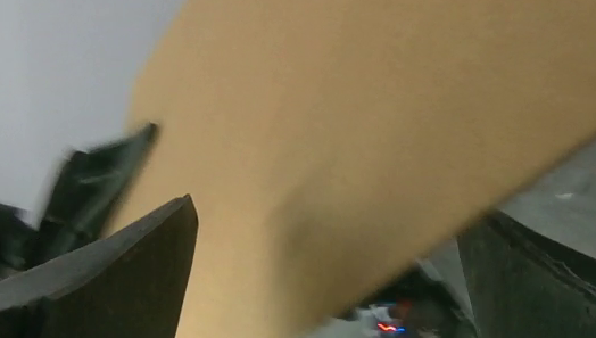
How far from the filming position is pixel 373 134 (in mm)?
125

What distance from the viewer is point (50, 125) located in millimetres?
672

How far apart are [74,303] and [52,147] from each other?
677mm

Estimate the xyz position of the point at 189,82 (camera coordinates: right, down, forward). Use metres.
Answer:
(-0.059, -0.048, 0.273)

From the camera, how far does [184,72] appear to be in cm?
28.9

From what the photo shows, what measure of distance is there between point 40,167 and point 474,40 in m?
0.71

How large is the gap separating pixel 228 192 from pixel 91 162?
193 millimetres

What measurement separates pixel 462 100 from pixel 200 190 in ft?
0.43

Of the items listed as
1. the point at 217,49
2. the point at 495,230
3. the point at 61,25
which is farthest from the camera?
the point at 61,25

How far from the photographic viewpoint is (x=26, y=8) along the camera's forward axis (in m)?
0.59

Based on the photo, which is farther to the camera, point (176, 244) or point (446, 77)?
point (176, 244)

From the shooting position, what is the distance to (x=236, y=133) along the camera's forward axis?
19.5 centimetres

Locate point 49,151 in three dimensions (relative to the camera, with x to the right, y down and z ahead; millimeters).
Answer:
(-338, -24, 692)

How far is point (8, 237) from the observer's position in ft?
1.21

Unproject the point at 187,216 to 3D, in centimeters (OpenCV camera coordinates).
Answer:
(-3.2, 1.4, 14.4)

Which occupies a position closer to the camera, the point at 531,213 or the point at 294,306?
the point at 294,306

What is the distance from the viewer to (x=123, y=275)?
0.333ft

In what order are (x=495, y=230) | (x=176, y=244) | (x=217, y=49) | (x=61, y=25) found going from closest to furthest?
(x=495, y=230)
(x=176, y=244)
(x=217, y=49)
(x=61, y=25)

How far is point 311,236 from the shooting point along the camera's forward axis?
13.4 cm

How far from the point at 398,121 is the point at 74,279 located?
7.6 centimetres

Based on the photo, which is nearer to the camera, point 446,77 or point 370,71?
point 446,77

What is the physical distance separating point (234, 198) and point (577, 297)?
12.2cm

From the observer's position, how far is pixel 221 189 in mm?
190
